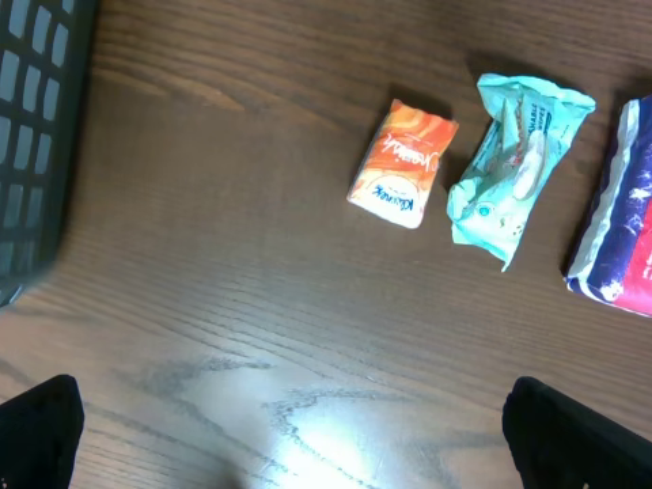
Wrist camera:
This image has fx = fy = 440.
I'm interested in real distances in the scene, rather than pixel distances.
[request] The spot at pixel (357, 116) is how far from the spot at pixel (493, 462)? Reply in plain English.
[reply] They're about 26.9 centimetres apart.
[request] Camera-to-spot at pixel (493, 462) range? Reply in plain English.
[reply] Around 32.6 centimetres.
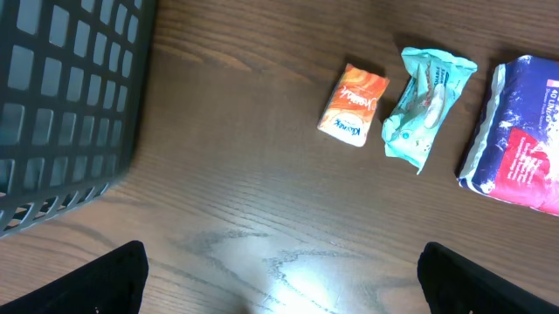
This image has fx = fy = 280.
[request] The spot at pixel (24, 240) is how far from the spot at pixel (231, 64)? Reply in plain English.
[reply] They're about 34.9 centimetres apart.
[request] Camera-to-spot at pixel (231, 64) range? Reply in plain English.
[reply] Around 33.1 centimetres.
